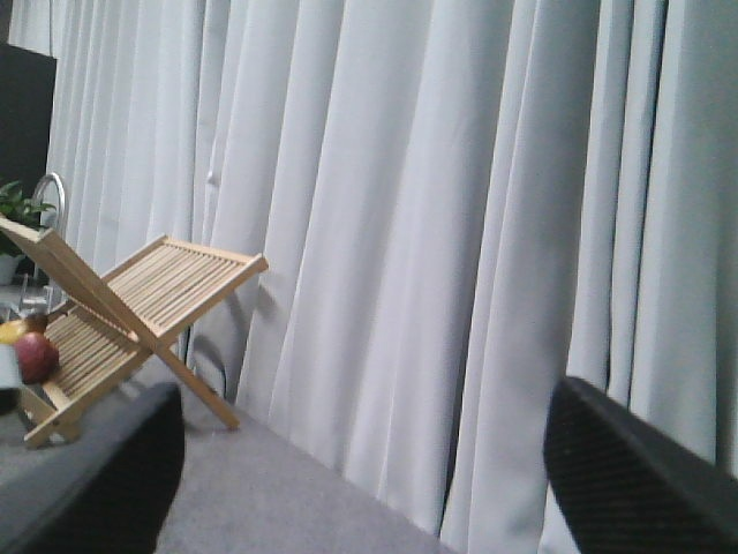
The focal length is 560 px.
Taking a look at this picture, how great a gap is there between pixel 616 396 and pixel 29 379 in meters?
0.81

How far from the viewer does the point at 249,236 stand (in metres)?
1.04

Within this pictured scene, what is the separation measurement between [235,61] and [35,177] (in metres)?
1.58

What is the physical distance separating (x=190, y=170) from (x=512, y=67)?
2.715 feet

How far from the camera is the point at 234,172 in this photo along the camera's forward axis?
41.69 inches

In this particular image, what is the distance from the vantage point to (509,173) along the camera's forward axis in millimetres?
611

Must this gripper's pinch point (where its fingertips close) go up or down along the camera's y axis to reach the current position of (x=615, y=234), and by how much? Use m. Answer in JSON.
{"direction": "up", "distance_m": 0.059}

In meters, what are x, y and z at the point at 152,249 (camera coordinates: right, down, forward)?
(-0.464, -0.031, 1.193)

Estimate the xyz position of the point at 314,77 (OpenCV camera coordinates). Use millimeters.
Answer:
(-93, -294, 893)

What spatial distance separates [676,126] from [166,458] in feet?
1.67

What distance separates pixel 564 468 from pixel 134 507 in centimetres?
7.8

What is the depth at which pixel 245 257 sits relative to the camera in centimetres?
92.9

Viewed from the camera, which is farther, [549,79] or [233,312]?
[233,312]

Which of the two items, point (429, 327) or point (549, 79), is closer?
point (549, 79)

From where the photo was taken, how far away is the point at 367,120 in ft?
2.67

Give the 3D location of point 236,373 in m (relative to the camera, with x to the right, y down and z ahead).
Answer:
(-0.254, 0.203, 1.055)

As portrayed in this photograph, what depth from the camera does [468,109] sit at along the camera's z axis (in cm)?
67.8

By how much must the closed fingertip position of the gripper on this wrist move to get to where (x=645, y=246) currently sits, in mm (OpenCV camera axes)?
(240, -48, 386)

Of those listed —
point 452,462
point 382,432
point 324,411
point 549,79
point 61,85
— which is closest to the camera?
point 549,79

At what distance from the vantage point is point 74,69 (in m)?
2.09

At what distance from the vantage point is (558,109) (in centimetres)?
59.6

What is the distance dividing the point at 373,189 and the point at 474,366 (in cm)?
30.9

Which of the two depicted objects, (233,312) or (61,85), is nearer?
(233,312)

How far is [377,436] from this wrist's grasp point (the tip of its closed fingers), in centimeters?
68.0

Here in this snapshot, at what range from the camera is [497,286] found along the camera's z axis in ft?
2.00

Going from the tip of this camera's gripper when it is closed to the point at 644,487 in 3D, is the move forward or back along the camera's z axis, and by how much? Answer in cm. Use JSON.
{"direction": "back", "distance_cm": 3.4}

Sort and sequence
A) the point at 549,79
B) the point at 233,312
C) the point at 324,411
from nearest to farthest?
1. the point at 549,79
2. the point at 324,411
3. the point at 233,312
